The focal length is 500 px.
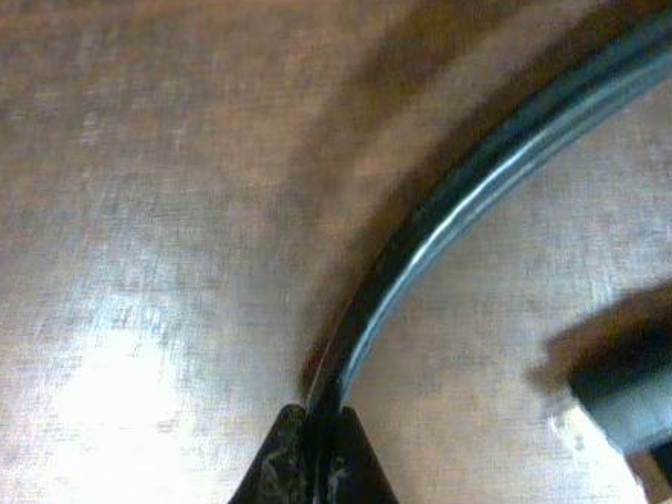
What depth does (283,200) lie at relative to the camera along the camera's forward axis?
80 mm

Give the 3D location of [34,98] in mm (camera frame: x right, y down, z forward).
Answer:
(-46, -23, 74)

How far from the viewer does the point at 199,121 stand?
7.5 cm

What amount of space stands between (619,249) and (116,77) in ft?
0.272

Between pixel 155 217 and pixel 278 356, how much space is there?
35 mm

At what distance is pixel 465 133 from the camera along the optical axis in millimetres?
73

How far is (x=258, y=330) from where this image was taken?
0.094 meters

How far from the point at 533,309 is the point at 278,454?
50 millimetres

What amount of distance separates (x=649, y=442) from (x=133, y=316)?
0.325ft

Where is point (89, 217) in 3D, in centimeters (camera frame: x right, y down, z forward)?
(-4.2, -0.6, 8.4)

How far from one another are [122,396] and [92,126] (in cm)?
5.8

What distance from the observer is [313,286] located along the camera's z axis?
88 millimetres

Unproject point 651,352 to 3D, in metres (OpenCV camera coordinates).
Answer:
(0.056, 0.018, 0.088)

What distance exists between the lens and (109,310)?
3.67 inches

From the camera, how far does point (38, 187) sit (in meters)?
0.081

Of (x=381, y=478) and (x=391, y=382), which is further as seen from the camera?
(x=391, y=382)

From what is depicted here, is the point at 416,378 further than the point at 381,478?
Yes

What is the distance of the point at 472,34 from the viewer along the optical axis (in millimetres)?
67

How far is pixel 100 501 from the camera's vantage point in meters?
0.124

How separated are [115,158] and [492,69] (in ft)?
0.192
